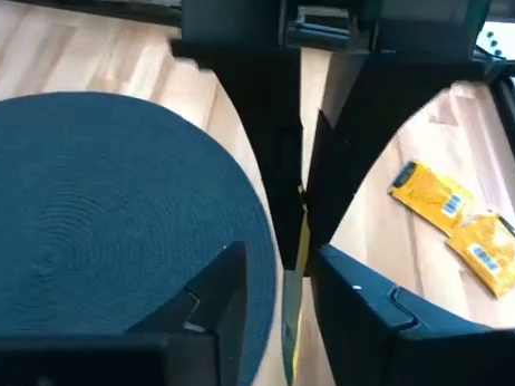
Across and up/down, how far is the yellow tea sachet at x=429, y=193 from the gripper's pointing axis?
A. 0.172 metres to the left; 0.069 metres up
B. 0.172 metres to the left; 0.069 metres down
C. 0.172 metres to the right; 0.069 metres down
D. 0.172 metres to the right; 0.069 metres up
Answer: C.
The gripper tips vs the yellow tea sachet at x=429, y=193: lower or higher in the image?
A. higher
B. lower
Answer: B.
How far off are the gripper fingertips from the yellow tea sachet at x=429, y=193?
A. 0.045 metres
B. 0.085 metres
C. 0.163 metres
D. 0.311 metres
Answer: D.
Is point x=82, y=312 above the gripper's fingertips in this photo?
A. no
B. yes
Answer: A.
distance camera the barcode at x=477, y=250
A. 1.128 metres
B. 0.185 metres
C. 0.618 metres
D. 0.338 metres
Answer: D.
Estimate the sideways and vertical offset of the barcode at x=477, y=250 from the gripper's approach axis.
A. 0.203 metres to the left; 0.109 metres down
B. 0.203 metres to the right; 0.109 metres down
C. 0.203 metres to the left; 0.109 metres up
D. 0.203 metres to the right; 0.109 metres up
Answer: B.
